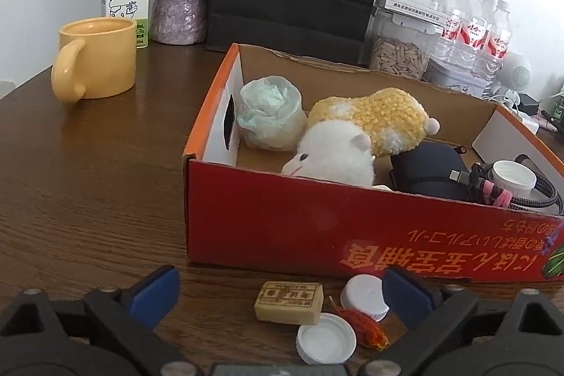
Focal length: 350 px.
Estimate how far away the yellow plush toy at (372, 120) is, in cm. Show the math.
Real size ≈ 4.9 cm
Endpoints: (369, 96), (378, 156)
Apparent size = √((378 − 369)² + (156 − 96)²) = 61 px
Distance = focal length × real size / apparent size = 350 × 4.9 / 61 = 28.1 cm
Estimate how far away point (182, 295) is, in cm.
17.7
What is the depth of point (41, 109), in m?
0.31
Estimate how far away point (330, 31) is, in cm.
52.0
